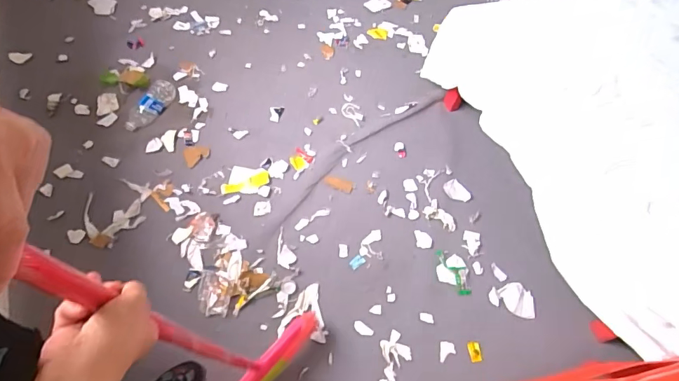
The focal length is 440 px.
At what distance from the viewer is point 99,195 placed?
1.38 metres

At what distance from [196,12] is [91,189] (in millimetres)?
887

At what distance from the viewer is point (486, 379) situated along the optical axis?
116.2cm

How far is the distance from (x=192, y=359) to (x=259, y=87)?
3.230 ft

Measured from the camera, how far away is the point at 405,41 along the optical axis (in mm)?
1848

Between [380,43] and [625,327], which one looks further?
[380,43]

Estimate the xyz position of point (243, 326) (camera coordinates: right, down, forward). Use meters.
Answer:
(-0.258, 0.367, 1.186)

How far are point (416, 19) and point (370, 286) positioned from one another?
48.50 inches

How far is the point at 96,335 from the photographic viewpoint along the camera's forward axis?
0.33m

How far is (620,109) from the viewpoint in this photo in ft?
3.81

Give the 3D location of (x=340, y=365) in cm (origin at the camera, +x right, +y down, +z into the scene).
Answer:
(0.3, 46.4, 116.8)

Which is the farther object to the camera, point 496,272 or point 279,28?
point 279,28

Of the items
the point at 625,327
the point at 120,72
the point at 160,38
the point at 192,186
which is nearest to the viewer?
the point at 625,327

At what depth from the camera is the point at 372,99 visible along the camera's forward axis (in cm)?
165.6

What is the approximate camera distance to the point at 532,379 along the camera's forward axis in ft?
3.72

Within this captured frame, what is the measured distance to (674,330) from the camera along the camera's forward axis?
1.10 metres

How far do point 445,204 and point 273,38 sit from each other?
995 mm

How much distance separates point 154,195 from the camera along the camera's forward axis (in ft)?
4.54

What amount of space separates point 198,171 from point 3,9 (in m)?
1.15

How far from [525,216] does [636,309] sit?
1.215 feet

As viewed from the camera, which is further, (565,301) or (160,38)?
(160,38)

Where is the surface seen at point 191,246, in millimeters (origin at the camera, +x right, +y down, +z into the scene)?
(-431, 163, 1287)

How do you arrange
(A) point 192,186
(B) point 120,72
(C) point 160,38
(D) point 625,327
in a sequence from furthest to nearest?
(C) point 160,38, (B) point 120,72, (A) point 192,186, (D) point 625,327
